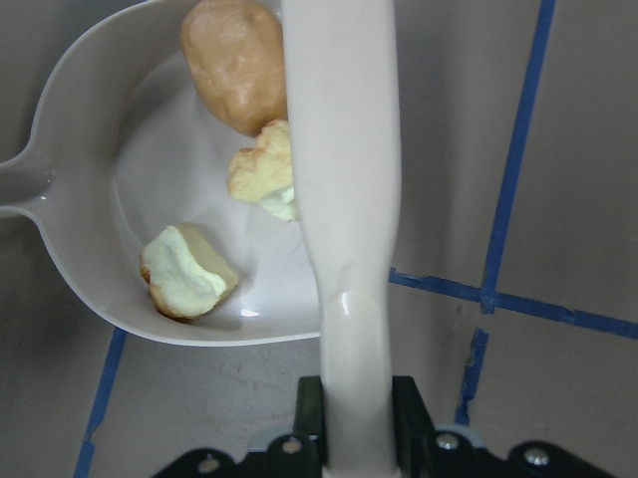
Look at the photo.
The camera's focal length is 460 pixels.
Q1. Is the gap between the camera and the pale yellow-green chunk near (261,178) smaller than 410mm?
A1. yes

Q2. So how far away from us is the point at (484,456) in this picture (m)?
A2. The point at (484,456) has a depth from the camera of 0.109m.

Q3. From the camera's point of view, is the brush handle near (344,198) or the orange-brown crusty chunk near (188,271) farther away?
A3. When the orange-brown crusty chunk near (188,271) and the brush handle near (344,198) are compared by camera distance, the farther is the orange-brown crusty chunk.

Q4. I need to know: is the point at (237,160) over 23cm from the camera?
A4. yes

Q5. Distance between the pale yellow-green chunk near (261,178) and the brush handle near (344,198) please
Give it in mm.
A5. Straight-line distance, the pale yellow-green chunk near (261,178) to the brush handle near (344,198): 141mm.

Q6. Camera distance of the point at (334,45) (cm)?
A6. In this image, the depth of the point at (334,45) is roughly 16.6cm.

